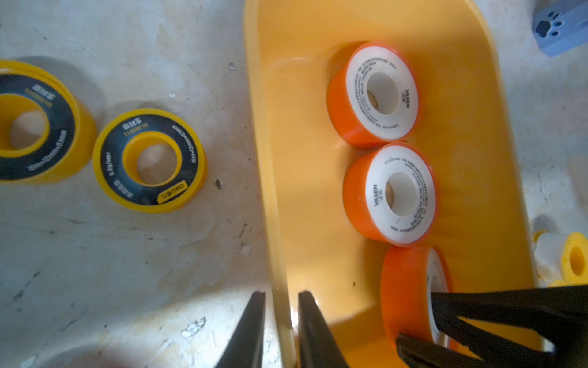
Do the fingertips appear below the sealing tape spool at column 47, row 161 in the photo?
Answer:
Yes.
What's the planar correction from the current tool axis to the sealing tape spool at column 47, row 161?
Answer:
Left: 11.9 centimetres, up: 5.1 centimetres.
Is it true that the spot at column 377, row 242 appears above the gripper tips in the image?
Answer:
Yes.
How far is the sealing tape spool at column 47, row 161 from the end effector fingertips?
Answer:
Approximately 13.4 centimetres.
